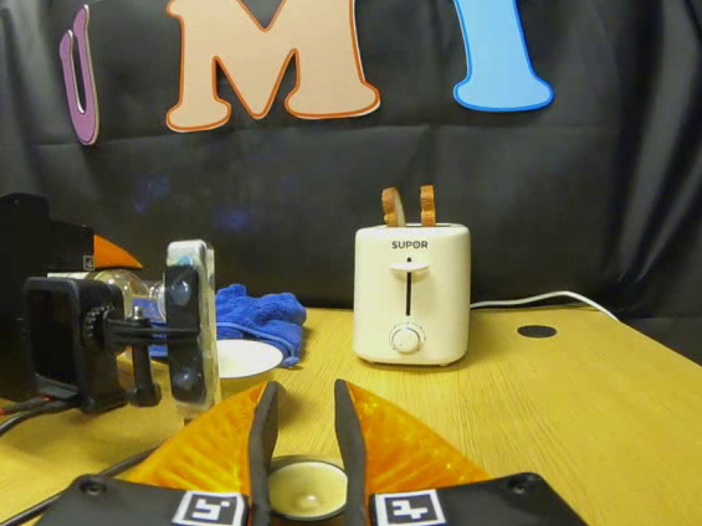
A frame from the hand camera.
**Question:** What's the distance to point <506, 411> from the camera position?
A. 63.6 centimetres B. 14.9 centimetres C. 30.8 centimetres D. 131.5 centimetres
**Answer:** C

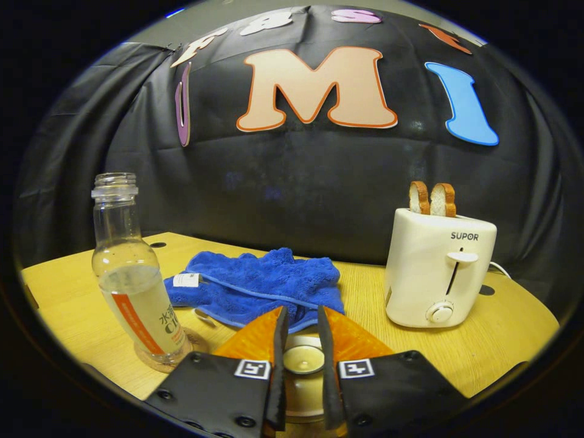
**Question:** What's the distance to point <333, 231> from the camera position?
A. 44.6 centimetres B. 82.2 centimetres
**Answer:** A

